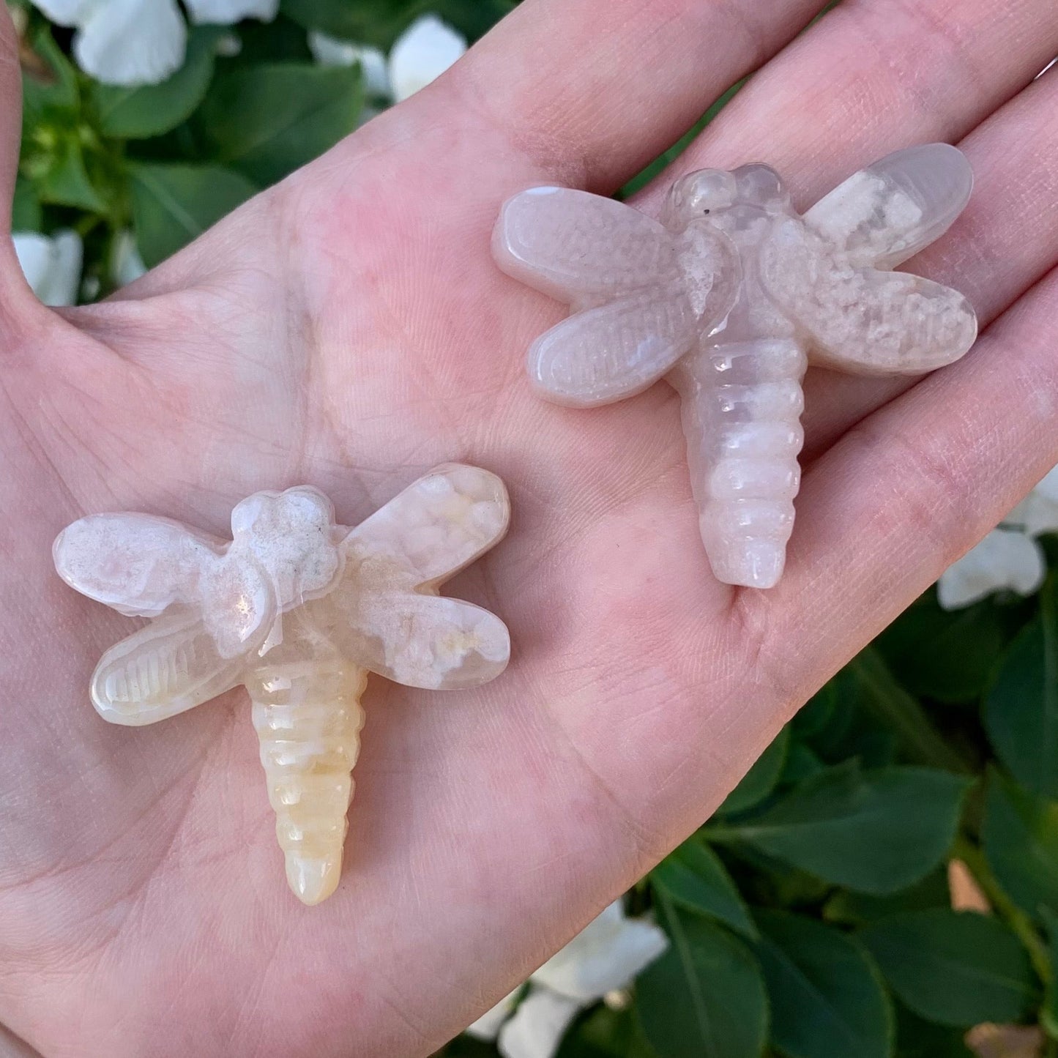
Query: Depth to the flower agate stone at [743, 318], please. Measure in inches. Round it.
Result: 9
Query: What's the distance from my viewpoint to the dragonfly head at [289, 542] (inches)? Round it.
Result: 8
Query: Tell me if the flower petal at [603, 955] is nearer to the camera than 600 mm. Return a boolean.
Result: true
